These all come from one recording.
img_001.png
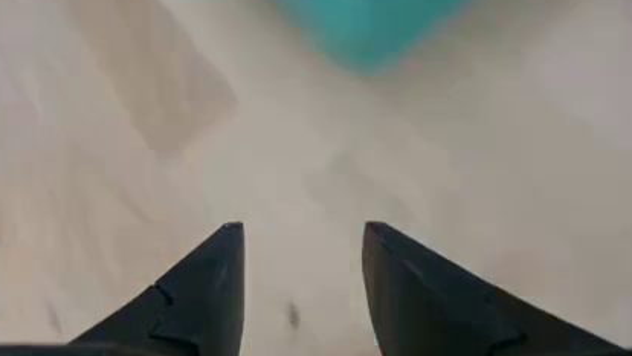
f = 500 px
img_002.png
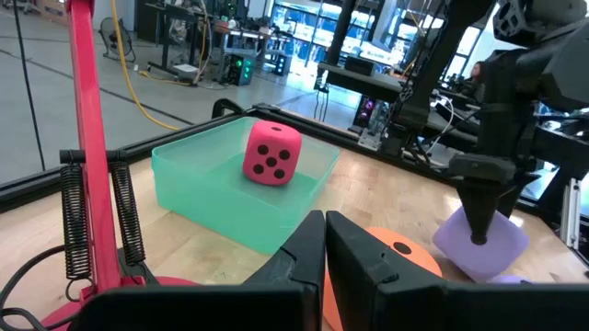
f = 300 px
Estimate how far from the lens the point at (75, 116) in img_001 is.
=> 24.3 cm
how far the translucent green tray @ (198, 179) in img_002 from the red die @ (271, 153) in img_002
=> 14.8 cm
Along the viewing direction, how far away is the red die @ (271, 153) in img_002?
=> 44.6 cm
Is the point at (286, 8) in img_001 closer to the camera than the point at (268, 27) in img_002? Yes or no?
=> Yes
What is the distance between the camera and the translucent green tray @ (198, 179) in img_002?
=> 32.0 cm
